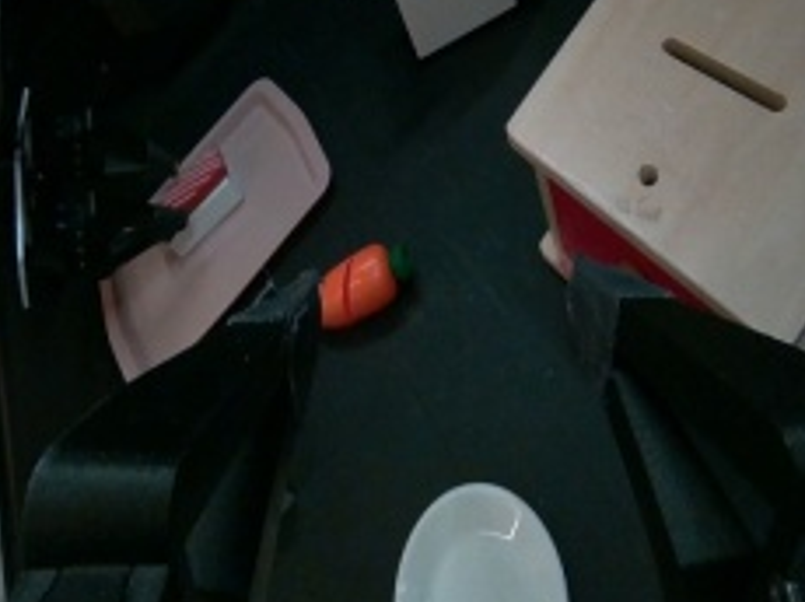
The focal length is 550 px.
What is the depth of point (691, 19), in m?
0.27
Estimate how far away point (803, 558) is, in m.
0.07
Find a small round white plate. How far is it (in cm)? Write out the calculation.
Location: (488, 586)
Edges: (397, 579), (565, 579)
Size in pixels = 565 - 397 = 168 px
Physical size: about 9.5 cm
Depth = focal length * physical size / size in pixels = 550 * 9.5 / 168 = 31.1 cm
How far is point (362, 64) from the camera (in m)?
0.51
